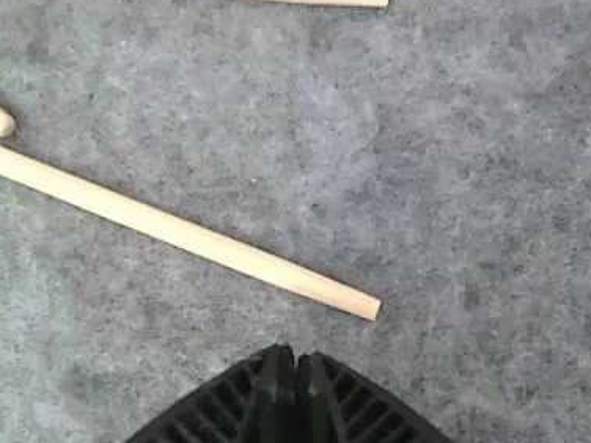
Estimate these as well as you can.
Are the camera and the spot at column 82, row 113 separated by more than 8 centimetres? yes
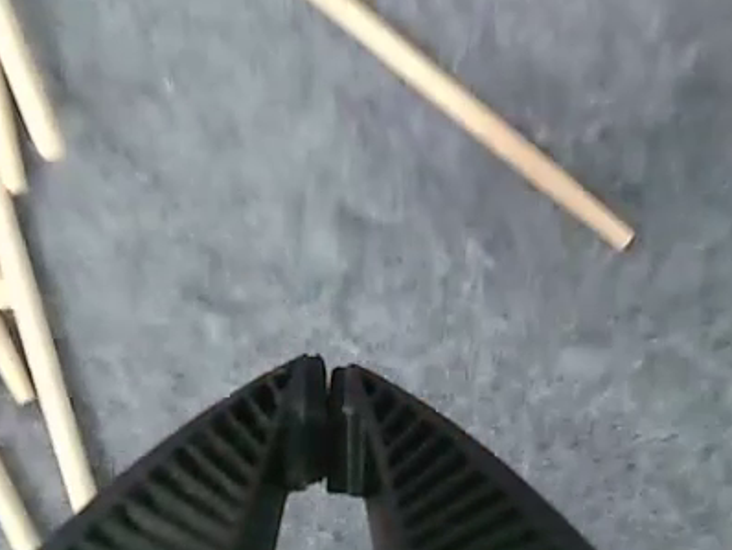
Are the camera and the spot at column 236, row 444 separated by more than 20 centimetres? no
